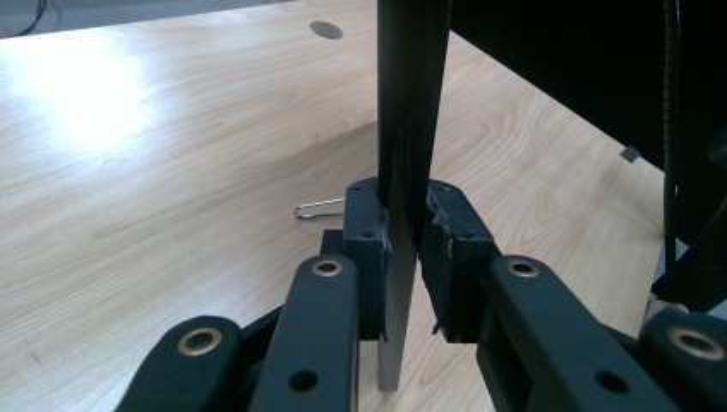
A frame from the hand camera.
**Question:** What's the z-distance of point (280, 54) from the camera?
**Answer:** approx. 46.3cm

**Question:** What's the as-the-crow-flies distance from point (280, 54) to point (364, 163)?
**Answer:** approx. 19.9cm

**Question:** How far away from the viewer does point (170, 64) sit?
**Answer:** approx. 39.1cm

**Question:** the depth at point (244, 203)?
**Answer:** approx. 30.7cm

